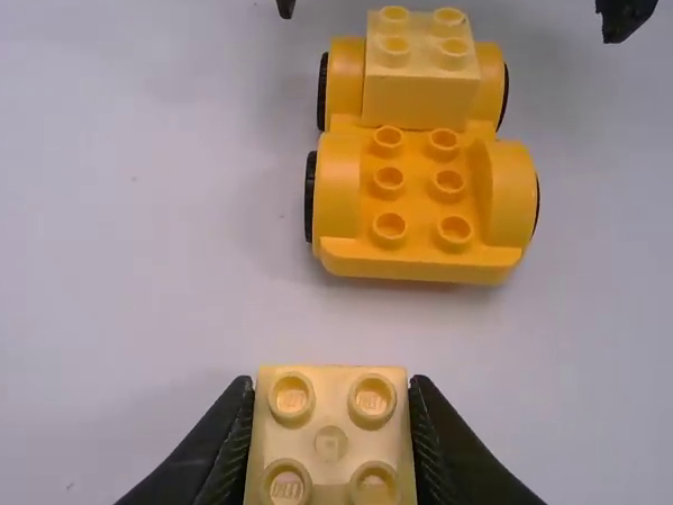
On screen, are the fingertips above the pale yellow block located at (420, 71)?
no
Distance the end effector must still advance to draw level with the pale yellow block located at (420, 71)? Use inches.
2.4in
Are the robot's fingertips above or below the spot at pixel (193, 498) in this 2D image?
above
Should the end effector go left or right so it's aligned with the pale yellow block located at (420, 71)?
right
